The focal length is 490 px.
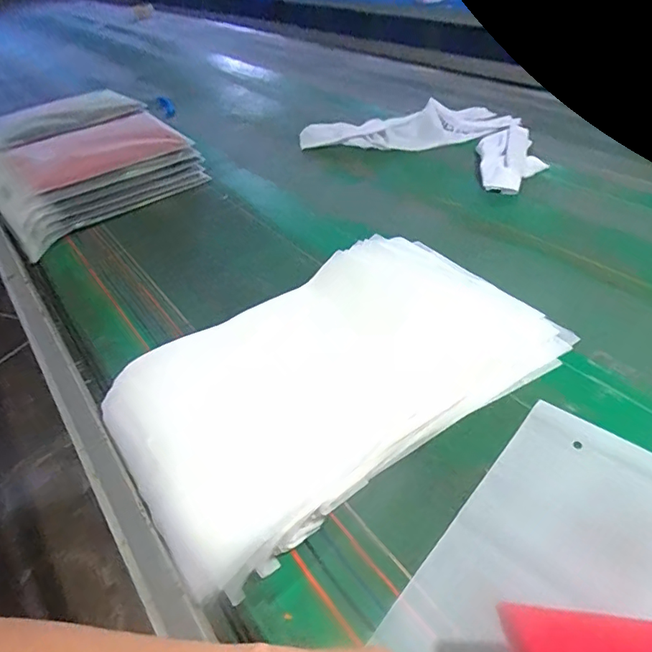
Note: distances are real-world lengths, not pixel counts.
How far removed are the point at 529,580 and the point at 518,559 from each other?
18 mm

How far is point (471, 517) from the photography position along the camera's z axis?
1.435 feet

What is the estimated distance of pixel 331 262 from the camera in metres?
0.670

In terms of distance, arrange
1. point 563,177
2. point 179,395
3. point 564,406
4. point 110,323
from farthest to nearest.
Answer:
point 110,323, point 563,177, point 179,395, point 564,406

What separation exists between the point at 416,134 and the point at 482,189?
0.976ft

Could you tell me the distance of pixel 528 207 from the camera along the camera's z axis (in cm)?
84.9

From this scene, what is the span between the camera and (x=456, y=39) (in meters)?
1.866

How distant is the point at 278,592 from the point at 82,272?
0.838 metres

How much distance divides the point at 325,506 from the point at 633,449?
0.983ft

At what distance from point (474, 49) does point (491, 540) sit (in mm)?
1979

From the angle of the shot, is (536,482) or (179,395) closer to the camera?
(536,482)

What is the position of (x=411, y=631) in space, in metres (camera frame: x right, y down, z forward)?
(0.066, 0.236, 0.376)

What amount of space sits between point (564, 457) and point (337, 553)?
236mm

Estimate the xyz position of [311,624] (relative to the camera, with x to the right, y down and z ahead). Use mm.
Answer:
(-11, 237, 387)

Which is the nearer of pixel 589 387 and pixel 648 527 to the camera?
pixel 648 527

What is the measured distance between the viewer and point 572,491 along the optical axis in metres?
0.454

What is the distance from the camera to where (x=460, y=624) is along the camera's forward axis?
38.6 cm

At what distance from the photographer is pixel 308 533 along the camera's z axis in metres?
0.428

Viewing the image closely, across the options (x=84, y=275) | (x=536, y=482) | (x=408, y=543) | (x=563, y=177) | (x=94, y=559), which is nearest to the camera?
(x=408, y=543)

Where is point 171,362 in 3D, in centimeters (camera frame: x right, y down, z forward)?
(-18.1, 4.3, 57.3)

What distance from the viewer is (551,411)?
500mm

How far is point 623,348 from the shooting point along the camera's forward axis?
59.3 cm

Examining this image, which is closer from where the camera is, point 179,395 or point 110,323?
point 179,395
